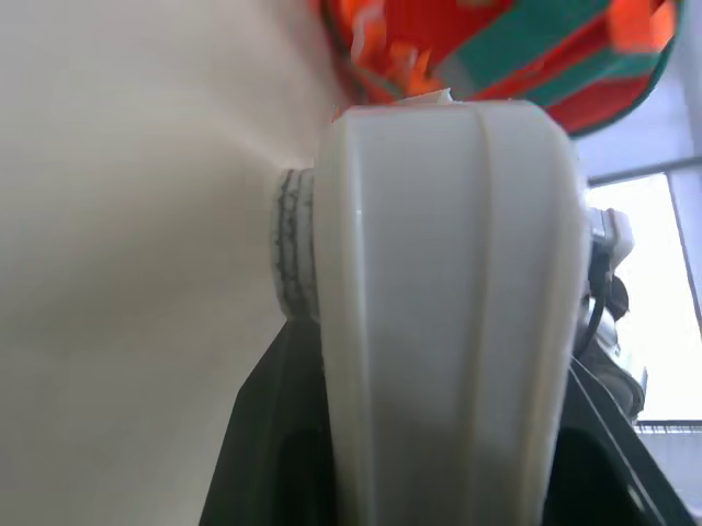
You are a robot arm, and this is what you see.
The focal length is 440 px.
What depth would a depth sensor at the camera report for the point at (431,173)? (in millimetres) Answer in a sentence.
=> The photo places the point at (431,173) at a depth of 57mm.
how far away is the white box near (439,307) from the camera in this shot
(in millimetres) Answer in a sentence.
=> The photo places the white box near (439,307) at a depth of 58mm.
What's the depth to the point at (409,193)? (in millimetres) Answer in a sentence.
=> In camera coordinates, the point at (409,193) has a depth of 57mm.
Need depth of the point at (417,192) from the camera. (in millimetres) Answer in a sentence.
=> The point at (417,192) sits 57mm from the camera.
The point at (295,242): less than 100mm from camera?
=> yes
